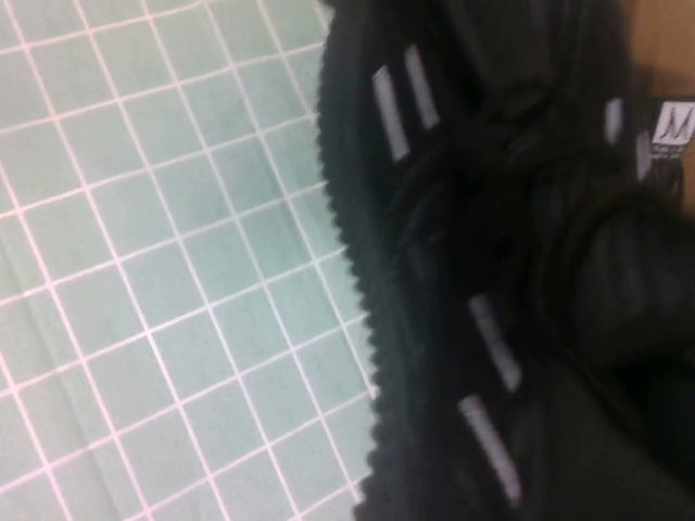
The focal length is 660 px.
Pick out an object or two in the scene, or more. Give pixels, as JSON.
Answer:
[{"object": "shoe", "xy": [457, 240]}]

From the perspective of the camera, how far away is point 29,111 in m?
0.41

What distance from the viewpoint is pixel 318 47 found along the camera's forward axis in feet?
1.59

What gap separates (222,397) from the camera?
41.9 centimetres

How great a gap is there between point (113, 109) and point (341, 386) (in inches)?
9.27

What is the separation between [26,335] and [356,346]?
0.21 meters

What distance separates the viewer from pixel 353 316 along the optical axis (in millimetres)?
460

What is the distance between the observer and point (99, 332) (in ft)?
1.32

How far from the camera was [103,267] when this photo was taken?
0.41 m

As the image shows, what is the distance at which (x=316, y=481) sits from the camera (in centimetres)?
43.1

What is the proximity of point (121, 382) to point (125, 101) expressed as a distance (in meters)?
0.18

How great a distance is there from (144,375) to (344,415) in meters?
0.13

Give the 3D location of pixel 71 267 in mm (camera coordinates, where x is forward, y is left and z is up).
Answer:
(402, 166, 4)

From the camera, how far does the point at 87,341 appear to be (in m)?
0.40

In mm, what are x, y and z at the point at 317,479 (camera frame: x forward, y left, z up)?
(432, 18, -134)
